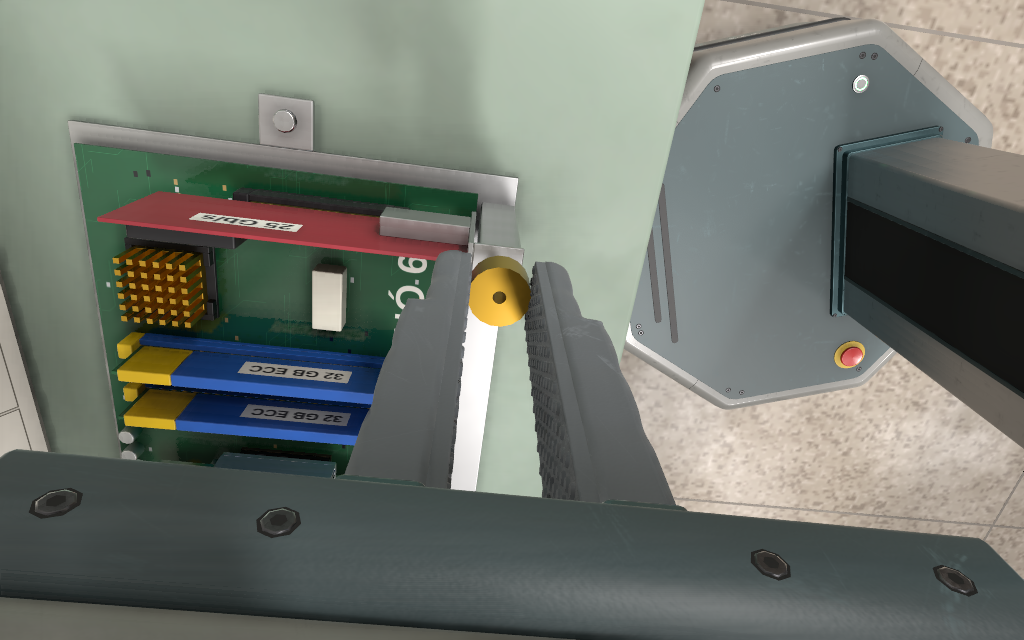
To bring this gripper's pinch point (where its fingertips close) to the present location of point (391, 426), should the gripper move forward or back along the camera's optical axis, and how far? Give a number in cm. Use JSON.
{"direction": "back", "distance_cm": 10.1}

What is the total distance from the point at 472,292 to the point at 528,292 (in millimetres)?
18

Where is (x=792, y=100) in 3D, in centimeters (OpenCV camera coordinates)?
(36.5, -28.6, 79.3)

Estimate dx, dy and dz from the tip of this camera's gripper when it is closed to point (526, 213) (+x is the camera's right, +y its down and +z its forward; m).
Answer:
(0.011, -0.041, 0.085)

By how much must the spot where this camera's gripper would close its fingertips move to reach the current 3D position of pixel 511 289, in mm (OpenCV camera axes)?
(4, 0, -9)

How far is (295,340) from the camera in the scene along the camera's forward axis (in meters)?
0.305

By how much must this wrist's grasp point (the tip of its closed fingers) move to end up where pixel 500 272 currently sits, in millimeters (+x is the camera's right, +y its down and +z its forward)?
(1, -5, -12)

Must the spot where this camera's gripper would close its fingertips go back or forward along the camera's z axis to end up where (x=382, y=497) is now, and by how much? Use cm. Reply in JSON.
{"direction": "back", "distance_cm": 13.3}

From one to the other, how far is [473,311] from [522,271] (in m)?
0.021

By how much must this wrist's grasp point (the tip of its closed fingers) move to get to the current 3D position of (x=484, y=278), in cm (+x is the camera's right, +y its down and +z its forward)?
(-0.4, -0.3, -1.1)

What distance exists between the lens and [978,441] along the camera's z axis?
4.447 ft

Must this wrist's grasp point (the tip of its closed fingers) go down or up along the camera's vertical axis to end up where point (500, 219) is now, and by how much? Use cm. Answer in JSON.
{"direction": "up", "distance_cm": 3.3}

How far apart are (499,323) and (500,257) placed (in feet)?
0.073

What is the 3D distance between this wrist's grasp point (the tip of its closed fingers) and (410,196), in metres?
0.093

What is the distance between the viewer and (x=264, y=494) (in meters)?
0.073

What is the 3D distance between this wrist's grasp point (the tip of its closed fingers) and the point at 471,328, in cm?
10.9

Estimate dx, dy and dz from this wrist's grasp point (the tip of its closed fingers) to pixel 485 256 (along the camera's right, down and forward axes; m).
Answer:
(-0.005, -0.013, 0.019)

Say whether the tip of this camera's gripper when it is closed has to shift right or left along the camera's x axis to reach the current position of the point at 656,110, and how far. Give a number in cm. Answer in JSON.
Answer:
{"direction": "right", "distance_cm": 7.0}

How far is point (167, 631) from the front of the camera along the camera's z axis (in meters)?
0.055

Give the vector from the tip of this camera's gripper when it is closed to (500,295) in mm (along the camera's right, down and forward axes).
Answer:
(1, 2, 0)
